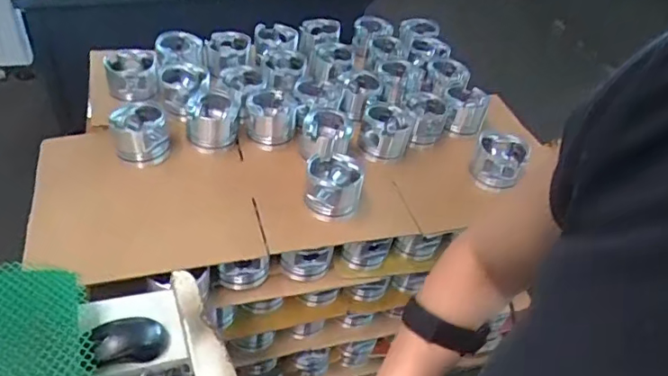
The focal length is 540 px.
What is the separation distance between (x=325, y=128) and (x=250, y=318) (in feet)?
1.472

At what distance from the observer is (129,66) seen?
125.1cm

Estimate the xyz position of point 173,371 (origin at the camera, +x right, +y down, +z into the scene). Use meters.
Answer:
(-0.219, 0.250, 0.735)

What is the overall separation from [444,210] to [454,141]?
0.569 ft

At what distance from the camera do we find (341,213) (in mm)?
1091

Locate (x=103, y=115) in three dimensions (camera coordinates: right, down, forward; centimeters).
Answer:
(-54.4, -17.1, 127.5)

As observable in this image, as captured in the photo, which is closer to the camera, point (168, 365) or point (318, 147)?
point (168, 365)

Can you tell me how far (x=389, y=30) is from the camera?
5.193 feet

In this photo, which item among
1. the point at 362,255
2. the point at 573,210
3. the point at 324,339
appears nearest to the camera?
the point at 573,210

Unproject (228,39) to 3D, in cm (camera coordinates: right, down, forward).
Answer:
(-27.1, -38.2, 138.4)

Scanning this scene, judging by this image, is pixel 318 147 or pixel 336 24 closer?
pixel 318 147

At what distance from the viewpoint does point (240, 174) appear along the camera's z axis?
1.138 m

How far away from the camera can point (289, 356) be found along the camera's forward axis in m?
1.243

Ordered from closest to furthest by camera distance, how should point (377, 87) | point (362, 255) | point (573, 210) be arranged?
point (573, 210) < point (362, 255) < point (377, 87)

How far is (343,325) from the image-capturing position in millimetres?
1248

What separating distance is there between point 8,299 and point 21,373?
11.0cm

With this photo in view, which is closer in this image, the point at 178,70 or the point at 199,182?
the point at 199,182

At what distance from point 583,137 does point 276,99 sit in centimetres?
103.5

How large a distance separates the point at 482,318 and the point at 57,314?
51.7cm

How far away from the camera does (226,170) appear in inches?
45.02

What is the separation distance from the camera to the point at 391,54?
1543 millimetres

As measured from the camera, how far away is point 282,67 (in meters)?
1.408

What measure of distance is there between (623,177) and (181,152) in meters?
1.028
